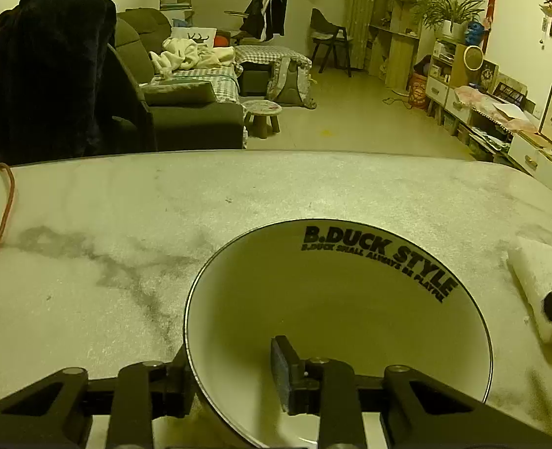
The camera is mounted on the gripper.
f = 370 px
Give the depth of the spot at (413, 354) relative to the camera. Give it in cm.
15 centimetres
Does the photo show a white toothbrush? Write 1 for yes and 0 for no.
0
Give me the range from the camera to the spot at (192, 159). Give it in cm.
36 centimetres
